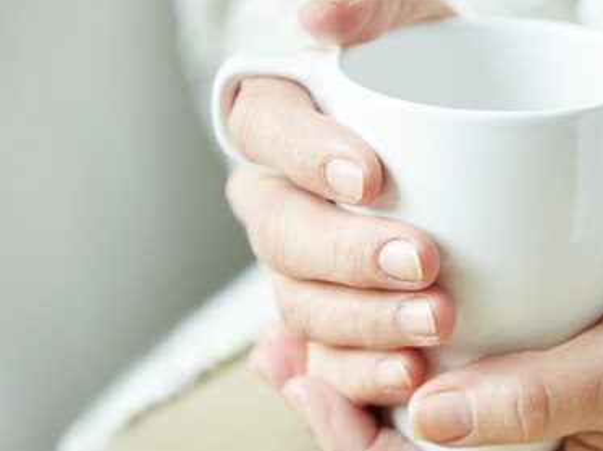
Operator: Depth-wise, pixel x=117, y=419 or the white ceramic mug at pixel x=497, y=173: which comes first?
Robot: the white ceramic mug at pixel x=497, y=173
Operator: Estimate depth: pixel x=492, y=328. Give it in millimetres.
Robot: 477 millimetres
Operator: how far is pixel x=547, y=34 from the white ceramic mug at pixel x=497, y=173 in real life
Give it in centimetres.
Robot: 9.3 centimetres
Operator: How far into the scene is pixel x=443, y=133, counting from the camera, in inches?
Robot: 17.2 inches
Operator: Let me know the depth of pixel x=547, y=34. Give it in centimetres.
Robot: 51.8 centimetres
